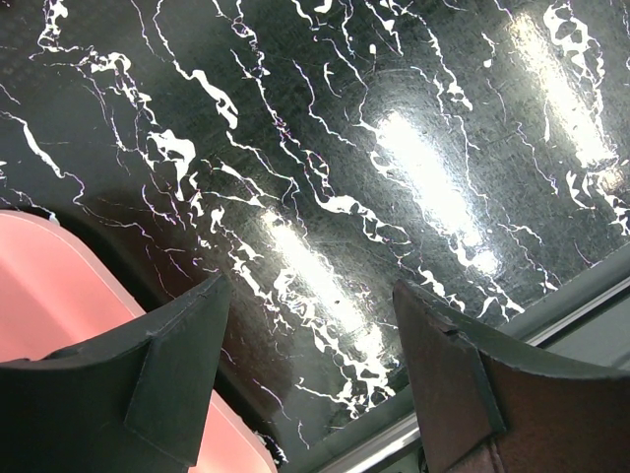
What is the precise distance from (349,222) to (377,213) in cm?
2.4

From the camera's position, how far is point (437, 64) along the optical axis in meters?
0.296

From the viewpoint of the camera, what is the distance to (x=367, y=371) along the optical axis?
35.1 cm

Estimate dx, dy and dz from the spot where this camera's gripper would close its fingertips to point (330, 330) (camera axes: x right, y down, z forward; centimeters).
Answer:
(1.4, 6.1, 19.4)

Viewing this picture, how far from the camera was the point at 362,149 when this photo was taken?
310mm

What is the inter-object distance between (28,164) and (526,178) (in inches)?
16.13

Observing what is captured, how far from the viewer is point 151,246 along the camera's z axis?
326 mm

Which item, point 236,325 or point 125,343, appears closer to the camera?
point 125,343

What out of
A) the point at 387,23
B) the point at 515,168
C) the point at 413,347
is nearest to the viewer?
the point at 413,347

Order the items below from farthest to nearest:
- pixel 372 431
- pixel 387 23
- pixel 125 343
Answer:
1. pixel 372 431
2. pixel 387 23
3. pixel 125 343

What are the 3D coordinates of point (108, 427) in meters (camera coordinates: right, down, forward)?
(-0.035, 0.032, 0.065)

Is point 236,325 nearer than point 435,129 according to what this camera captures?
No

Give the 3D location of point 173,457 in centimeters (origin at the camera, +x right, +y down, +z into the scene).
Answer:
(-3.5, 5.4, 9.4)

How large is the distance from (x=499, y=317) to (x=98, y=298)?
13.42 inches

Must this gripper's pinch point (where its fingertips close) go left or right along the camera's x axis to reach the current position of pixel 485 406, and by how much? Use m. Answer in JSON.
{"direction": "right", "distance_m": 0.034}

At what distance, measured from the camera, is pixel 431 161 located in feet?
1.023

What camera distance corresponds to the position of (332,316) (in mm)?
340

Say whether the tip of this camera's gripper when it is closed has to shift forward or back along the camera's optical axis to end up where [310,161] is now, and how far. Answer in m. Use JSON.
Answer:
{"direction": "forward", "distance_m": 0.162}

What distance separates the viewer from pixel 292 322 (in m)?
0.341

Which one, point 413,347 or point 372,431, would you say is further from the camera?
point 372,431

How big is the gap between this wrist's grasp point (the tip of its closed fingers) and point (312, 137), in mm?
188

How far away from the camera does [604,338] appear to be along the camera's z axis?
0.343 meters

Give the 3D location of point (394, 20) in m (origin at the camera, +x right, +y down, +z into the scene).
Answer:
(0.059, -0.167, 0.289)

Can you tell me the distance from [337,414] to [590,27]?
385 mm

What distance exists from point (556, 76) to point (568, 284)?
6.88 inches

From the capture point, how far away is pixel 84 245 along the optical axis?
0.307m

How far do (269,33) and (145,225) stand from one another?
0.602ft
